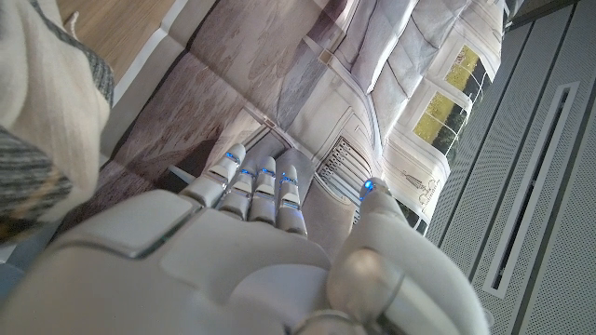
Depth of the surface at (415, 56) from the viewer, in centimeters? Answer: ~66.8cm.
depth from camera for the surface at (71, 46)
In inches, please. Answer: ~6.1in.
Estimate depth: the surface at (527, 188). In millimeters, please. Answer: ~1054mm.
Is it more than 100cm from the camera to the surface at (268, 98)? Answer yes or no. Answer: No.
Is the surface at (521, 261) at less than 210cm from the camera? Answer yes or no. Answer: Yes.
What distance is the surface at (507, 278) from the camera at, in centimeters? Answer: ~96.2cm.
